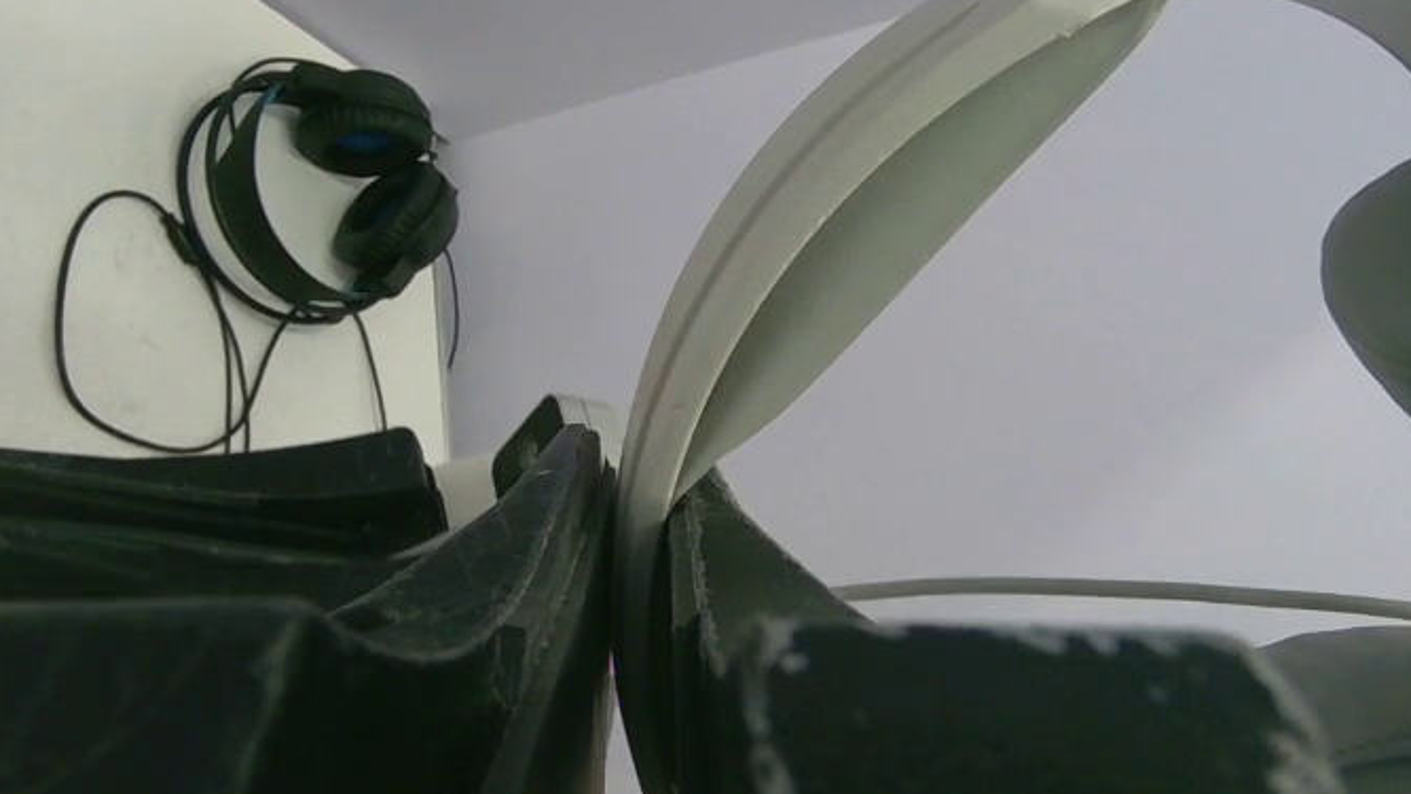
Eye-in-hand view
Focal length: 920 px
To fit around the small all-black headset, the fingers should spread 20cm.
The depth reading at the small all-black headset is 70cm.
